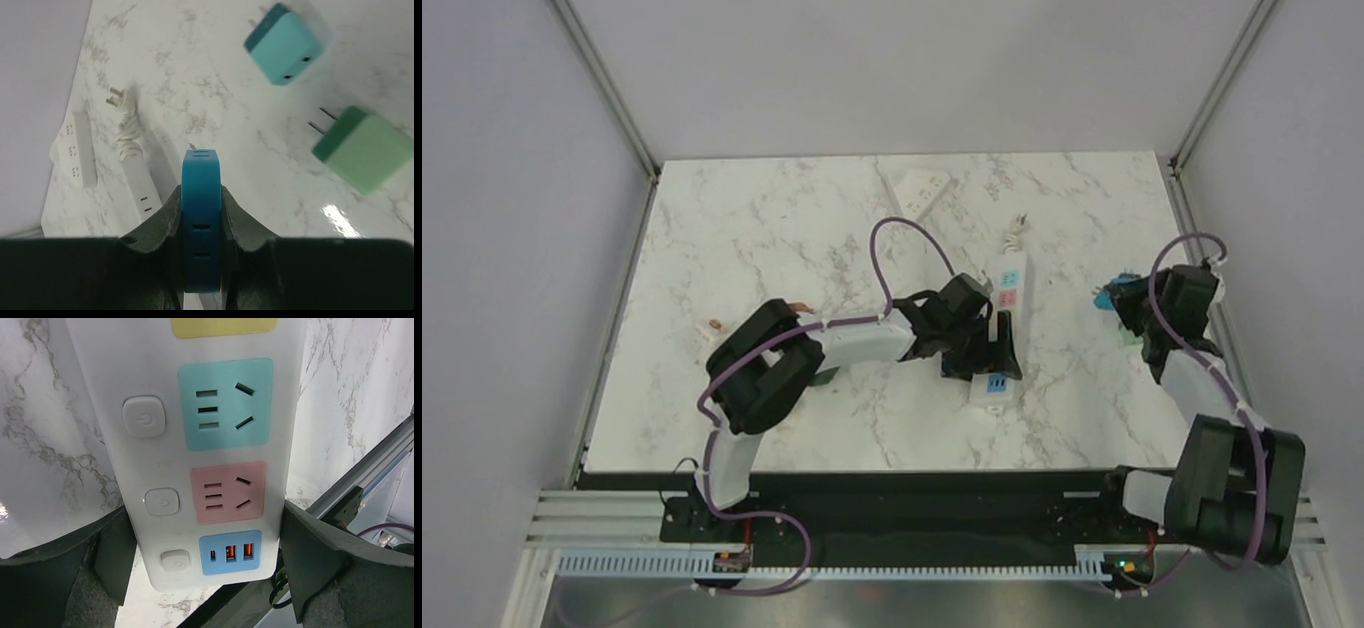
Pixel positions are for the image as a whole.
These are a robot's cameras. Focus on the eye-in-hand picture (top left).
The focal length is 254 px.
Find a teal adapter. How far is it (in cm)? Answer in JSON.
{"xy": [282, 44], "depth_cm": 17.9}
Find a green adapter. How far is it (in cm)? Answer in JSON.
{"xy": [365, 150], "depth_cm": 15.1}
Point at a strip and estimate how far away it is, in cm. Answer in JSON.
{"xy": [139, 181], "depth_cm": 30.9}
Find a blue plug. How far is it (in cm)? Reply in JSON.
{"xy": [202, 194], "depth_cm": 10.8}
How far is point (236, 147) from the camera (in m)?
0.252
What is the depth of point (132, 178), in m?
0.305
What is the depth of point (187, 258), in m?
0.107
